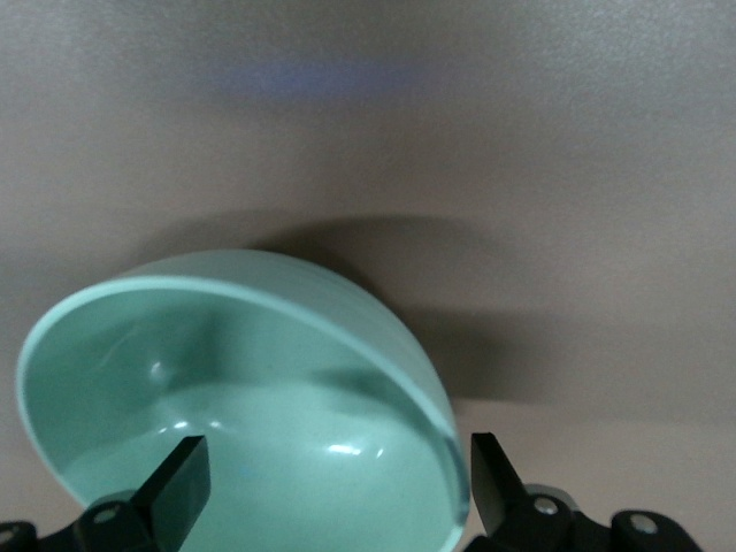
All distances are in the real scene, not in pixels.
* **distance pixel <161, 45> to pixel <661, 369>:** 19cm
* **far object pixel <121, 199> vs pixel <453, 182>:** Pixel <121, 199>
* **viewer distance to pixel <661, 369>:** 15cm
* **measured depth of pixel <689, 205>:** 12cm
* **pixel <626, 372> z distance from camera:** 15cm
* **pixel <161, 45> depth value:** 13cm
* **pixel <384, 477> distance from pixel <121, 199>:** 14cm
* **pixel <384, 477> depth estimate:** 17cm
